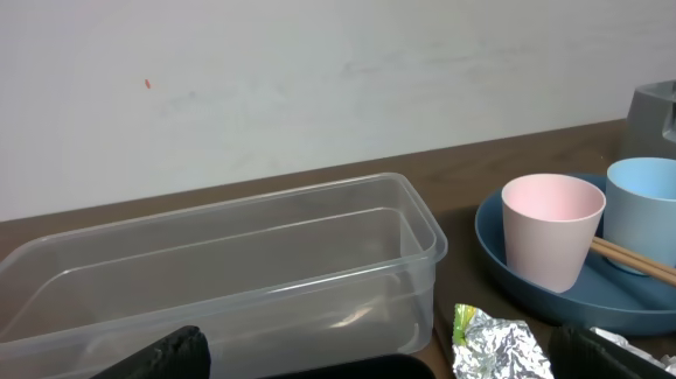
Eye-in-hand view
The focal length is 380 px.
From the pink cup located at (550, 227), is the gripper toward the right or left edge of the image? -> left
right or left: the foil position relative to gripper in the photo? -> right
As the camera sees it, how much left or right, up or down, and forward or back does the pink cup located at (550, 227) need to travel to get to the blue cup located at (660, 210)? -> 8.6 centimeters right, 1.3 centimeters up, 0.9 centimeters forward
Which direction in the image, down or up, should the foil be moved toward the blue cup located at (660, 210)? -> up
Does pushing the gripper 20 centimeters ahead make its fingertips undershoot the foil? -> no
